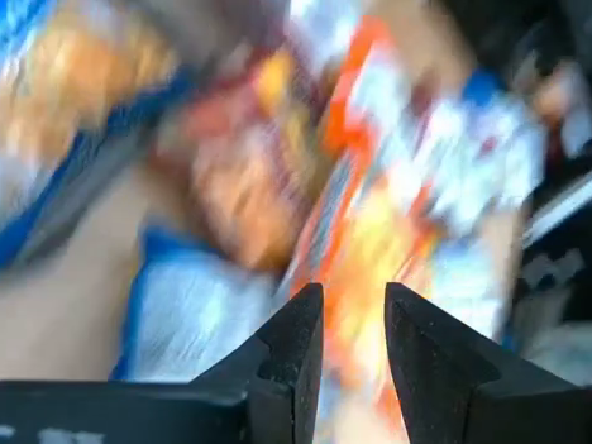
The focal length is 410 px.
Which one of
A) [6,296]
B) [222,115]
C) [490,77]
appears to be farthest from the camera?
[490,77]

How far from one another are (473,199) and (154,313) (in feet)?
0.960

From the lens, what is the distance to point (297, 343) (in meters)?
0.070

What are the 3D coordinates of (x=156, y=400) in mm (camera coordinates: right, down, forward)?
(-12, 15, 35)

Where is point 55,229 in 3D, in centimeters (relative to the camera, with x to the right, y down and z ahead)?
(-10.5, 0.3, 18.1)

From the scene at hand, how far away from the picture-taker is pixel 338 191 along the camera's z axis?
226 millimetres

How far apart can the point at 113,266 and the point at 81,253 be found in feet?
0.048

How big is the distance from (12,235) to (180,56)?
120mm

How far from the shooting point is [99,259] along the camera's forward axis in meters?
0.193

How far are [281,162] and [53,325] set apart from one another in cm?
12.9

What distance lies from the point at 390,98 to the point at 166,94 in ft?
0.449

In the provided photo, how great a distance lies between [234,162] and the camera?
20.5cm

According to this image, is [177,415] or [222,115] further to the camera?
[222,115]

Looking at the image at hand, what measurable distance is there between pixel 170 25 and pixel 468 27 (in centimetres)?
40.6

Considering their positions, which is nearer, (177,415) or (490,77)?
(177,415)

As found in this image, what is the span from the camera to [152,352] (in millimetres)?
173

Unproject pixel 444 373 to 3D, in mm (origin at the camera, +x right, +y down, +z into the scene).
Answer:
(25, 25, 66)

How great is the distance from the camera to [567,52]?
1.545 ft

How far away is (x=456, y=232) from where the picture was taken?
0.354 metres

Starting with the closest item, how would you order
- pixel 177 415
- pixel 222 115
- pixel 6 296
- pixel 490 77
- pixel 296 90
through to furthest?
pixel 177 415 < pixel 6 296 < pixel 222 115 < pixel 296 90 < pixel 490 77

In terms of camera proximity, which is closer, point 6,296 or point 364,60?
point 6,296

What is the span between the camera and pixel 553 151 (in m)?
0.548

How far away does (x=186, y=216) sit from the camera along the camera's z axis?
0.224 metres
